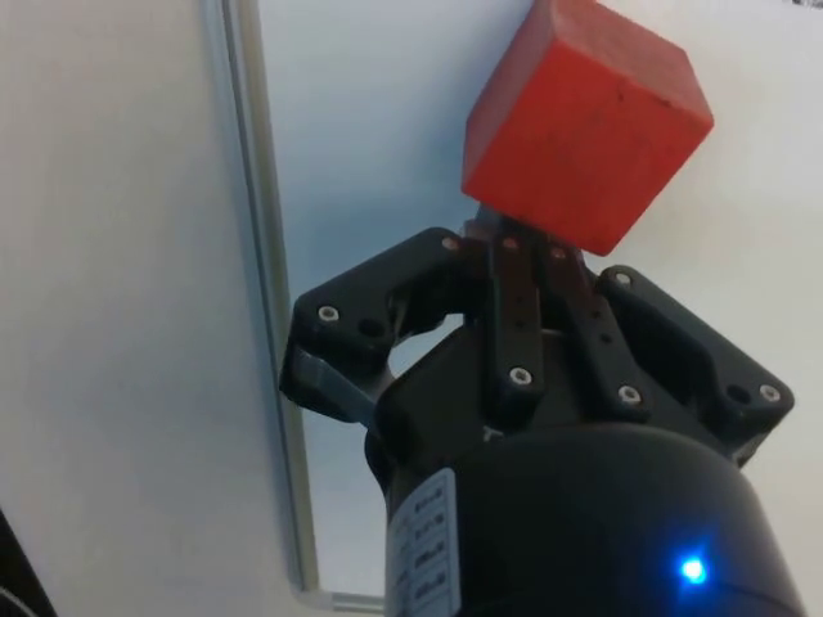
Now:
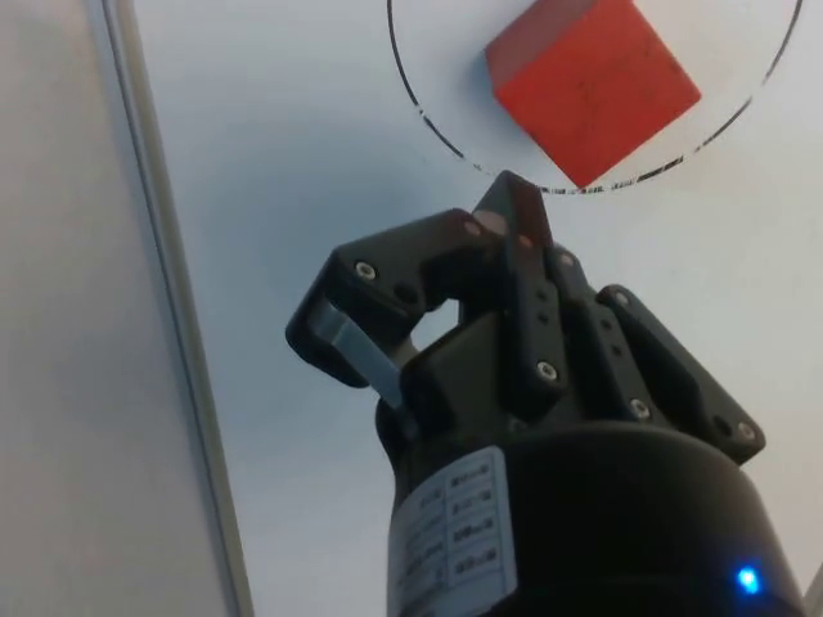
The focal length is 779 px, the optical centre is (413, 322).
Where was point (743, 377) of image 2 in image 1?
out of view
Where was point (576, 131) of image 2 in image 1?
out of view
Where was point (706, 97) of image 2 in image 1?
out of view
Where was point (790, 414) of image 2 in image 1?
out of view
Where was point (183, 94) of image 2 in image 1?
out of view
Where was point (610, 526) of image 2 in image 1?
on the gripper
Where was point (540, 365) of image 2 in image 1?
moved
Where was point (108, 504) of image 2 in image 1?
[131, 417]
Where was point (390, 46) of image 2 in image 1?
out of view
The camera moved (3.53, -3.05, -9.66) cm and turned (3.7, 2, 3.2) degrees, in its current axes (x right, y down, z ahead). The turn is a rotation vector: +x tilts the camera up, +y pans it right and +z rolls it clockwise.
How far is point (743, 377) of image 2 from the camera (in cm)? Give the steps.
Match in image 1: out of view, so can't triangulate
Estimated depth: about 39.9 cm
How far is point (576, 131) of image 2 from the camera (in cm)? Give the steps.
Match in image 1: out of view, so can't triangulate
Estimated depth: about 26.2 cm
